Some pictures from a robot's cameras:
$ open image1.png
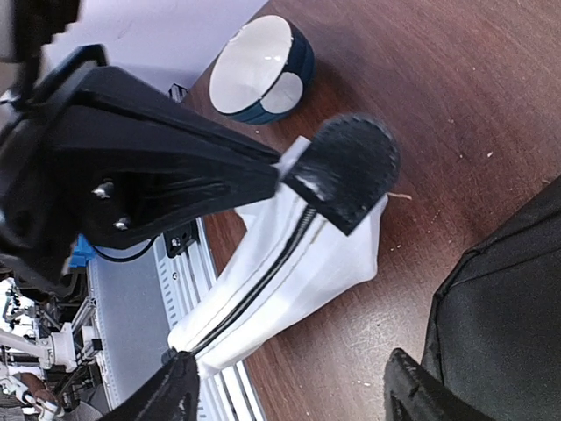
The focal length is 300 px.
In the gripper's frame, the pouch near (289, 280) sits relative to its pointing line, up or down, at 14 mm up.
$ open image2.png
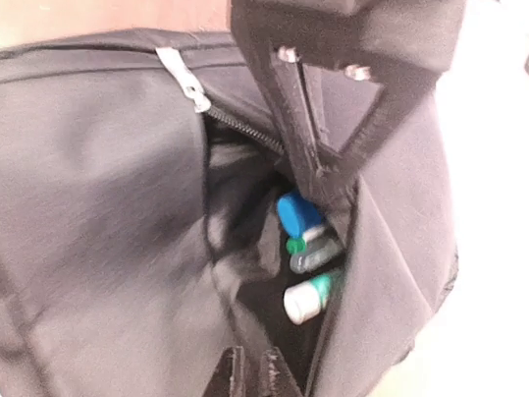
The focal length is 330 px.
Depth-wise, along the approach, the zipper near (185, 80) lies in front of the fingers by 97 mm.
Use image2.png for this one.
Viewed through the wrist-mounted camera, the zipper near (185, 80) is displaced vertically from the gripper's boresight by 71 mm up.
